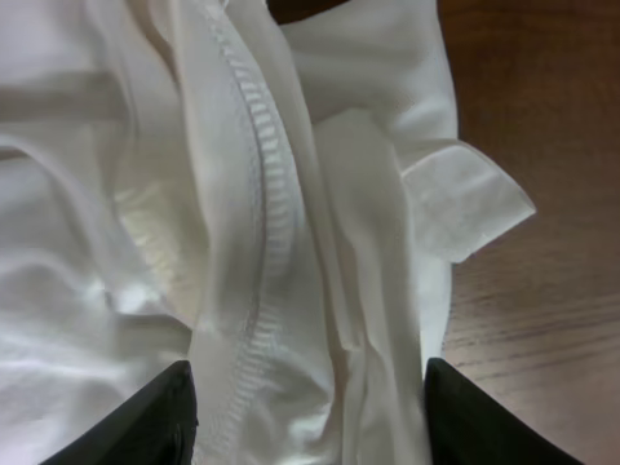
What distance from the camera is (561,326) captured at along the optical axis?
0.22m

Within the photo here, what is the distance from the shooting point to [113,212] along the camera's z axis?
0.485 ft

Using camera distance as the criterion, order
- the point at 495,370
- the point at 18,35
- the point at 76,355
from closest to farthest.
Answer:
the point at 18,35 < the point at 76,355 < the point at 495,370

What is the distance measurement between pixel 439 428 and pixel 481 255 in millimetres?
126

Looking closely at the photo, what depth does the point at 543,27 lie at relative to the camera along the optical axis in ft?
0.56

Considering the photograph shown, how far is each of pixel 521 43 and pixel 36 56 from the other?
0.588 feet

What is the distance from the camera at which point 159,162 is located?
14.7 centimetres

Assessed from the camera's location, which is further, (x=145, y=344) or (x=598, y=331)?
(x=598, y=331)

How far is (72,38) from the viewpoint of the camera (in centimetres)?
13.5

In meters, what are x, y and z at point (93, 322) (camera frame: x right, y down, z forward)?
(-0.080, 0.033, 0.155)

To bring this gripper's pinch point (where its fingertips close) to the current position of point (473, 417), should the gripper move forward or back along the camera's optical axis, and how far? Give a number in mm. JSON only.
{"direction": "back", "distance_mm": 27}

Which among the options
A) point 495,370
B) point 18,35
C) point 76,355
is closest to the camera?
point 18,35

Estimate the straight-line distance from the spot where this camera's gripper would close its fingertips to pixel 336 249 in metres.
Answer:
0.07

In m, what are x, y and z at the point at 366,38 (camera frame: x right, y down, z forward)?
(0.021, -0.071, 0.153)

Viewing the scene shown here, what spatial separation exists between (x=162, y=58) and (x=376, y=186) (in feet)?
0.28

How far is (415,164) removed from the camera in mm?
158

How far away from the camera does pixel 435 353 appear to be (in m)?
0.19

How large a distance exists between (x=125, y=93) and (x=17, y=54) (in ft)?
0.11

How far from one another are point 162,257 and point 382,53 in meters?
0.11

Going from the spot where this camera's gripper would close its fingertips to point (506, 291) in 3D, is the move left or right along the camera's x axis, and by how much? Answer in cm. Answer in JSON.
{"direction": "right", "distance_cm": 9.7}

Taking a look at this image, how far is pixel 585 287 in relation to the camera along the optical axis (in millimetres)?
215

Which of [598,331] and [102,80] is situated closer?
[102,80]

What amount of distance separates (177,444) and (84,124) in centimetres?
10.9

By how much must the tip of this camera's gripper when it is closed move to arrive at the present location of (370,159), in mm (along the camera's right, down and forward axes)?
(23, -61, 61)

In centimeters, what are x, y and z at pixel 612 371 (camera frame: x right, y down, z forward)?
(17.5, 8.0, 23.7)

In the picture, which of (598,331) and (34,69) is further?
(598,331)

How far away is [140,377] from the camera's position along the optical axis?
0.536ft
